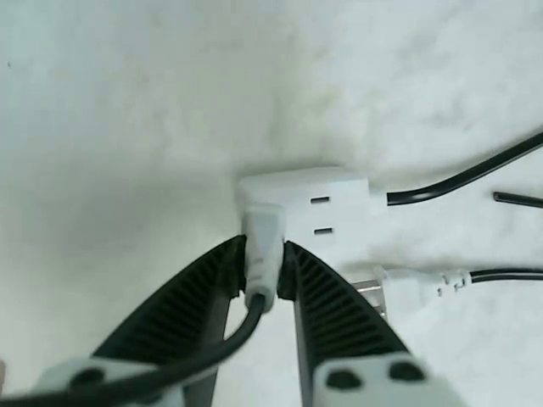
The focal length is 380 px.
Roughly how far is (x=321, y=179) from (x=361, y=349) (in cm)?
7.5

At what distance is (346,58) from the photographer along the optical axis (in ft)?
0.48

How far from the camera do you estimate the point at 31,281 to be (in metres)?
0.17

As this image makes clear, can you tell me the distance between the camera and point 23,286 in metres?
0.17

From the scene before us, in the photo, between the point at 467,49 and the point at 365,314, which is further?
the point at 467,49

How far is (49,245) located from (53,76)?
6.8cm

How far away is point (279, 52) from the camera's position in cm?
14.6

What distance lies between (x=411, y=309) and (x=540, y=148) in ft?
0.27

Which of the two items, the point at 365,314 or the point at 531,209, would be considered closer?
the point at 365,314

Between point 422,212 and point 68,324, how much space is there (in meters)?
0.16

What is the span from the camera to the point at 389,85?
0.15m

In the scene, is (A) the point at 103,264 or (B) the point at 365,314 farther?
(A) the point at 103,264

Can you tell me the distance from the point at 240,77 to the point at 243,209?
51mm

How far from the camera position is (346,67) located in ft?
0.48

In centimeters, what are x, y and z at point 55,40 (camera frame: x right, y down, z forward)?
(-7.9, -5.9, 14.4)

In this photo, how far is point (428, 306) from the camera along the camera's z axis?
0.546ft

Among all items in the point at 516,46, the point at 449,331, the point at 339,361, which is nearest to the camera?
the point at 339,361

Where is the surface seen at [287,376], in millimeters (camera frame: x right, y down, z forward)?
(9, 81, 175)

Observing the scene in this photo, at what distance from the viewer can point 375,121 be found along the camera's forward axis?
151 millimetres

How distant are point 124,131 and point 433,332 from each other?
155 mm

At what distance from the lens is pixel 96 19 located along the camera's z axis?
0.469ft

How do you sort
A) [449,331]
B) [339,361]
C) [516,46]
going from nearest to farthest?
[339,361], [516,46], [449,331]

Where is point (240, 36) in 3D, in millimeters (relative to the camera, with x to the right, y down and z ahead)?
(-10, -61, 145)
